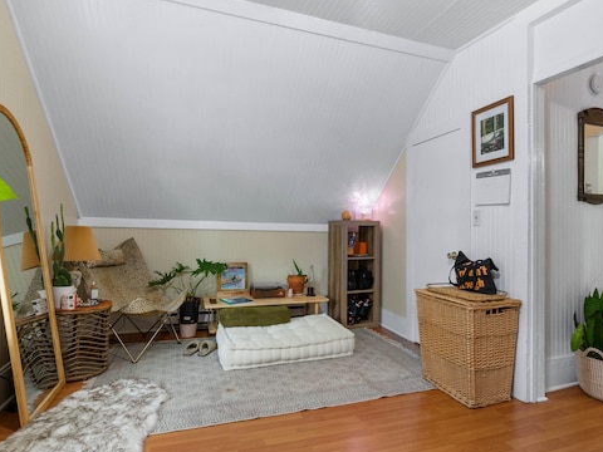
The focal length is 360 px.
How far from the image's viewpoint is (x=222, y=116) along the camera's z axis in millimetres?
3167

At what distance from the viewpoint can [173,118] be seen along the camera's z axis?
313cm

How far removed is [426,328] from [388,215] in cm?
171

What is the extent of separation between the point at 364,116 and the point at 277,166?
3.25ft

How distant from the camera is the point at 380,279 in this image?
4114 mm

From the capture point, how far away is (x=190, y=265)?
4.03m

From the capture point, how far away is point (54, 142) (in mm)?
3136

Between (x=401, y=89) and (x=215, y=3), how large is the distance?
5.51ft

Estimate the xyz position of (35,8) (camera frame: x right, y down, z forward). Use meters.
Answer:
(-1.68, -1.38, 2.41)

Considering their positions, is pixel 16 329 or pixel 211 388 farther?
pixel 211 388

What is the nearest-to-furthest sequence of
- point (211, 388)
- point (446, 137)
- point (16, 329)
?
point (16, 329)
point (211, 388)
point (446, 137)

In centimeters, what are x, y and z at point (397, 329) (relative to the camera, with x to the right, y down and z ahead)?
(103, 111, 378)

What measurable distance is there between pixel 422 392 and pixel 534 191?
5.03 ft

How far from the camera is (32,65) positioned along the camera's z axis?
2669mm

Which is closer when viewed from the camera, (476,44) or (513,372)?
(513,372)

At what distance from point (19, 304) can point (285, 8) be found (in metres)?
2.56

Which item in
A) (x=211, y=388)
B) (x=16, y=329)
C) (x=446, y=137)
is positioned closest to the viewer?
(x=16, y=329)

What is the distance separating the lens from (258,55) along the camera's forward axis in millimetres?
2801

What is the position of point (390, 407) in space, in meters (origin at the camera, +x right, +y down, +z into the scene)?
(0.56, 1.14, 2.21)

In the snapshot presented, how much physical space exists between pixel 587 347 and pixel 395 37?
266 centimetres

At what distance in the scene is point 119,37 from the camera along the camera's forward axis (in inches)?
102

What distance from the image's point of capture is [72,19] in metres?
2.49
